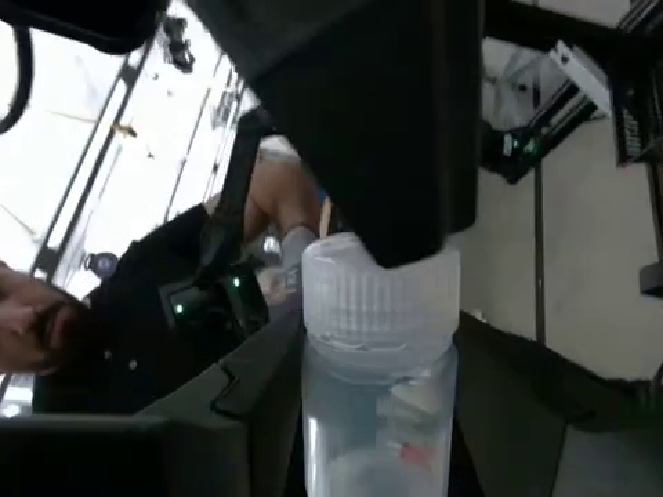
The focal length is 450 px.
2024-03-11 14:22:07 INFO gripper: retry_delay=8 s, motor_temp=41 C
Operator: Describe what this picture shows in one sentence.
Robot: A translucent plastic bottle with a ribbed screw cap is close to the camera between dark gripper parts, with a person in a dark shirt and some robotic equipment in the background.
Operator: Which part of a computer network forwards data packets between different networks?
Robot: A router
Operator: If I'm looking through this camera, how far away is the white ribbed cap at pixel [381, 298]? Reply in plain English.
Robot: The white ribbed cap at pixel [381, 298] appears at a camera distance of 0.077 m.
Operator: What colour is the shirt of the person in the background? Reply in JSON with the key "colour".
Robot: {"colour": "black"}
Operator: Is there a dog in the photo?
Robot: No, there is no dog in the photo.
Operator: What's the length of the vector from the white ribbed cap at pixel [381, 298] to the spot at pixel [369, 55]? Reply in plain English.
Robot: The distance separating the white ribbed cap at pixel [381, 298] and the spot at pixel [369, 55] is roughly 0.038 m.
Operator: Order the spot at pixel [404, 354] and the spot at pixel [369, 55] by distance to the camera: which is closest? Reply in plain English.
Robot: Looking at the spot at pixel [404, 354] and the spot at pixel [369, 55], what sits nearer the lens is the spot at pixel [369, 55].
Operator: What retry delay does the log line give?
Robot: 8 s
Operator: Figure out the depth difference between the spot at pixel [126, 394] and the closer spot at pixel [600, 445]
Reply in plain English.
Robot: Taking the spot at pixel [600, 445] as the reference, the spot at pixel [126, 394] is farther away by 0.446 m.
